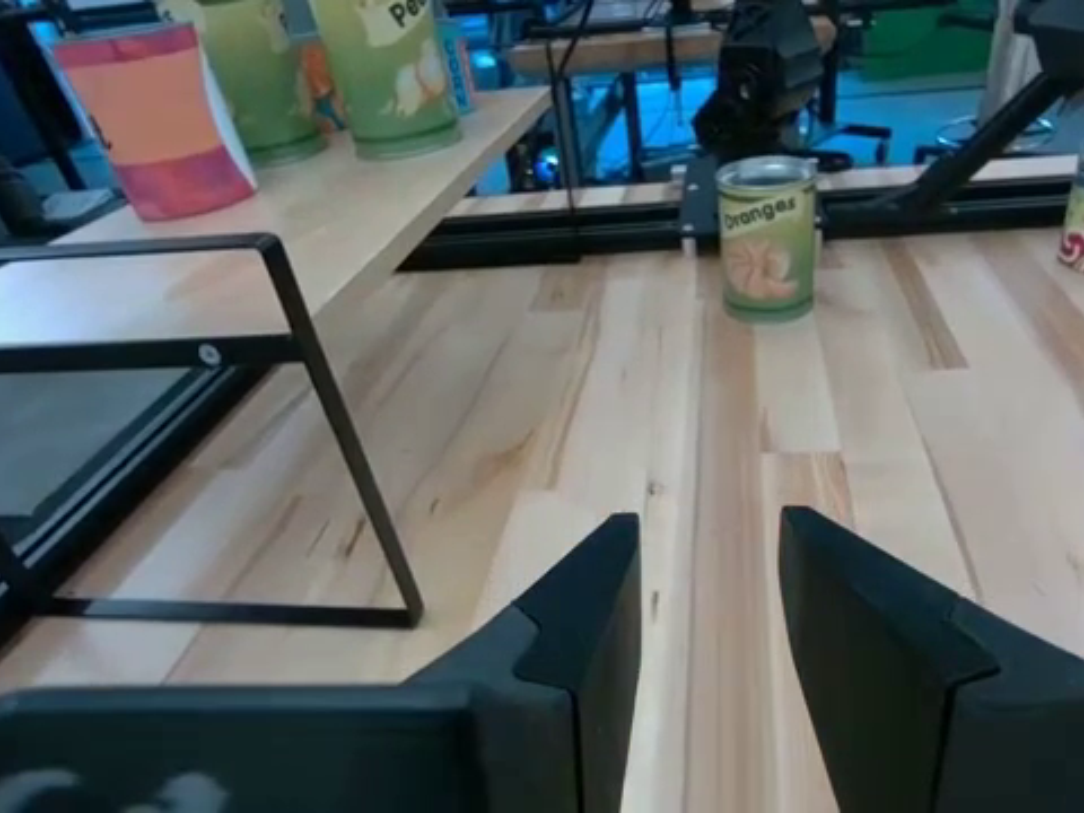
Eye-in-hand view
1. Depth reading at the can at <764, 184>? No need to be exact.
The can at <764, 184> sits about 0.48 metres away.
2. Give your best guess for how wide the can at <764, 184> is. No need to be exact.
Maybe 0.06 metres.
3. How long is the can at <764, 184>? No need to be exact.
It's 0.11 metres long.
